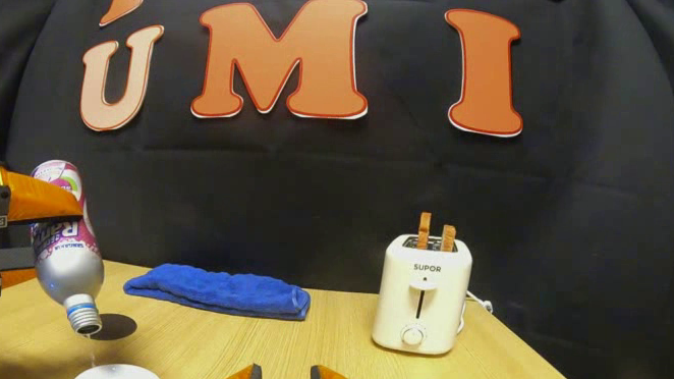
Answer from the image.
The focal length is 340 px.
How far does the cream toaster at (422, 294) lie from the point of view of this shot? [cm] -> 37.9 cm
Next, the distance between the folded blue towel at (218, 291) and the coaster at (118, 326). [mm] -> 198 mm
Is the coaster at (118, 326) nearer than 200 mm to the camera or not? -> no
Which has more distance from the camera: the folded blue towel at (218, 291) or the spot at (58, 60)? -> the spot at (58, 60)
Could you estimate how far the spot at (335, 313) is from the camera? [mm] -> 543 mm
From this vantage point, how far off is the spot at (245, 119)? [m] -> 0.626 m
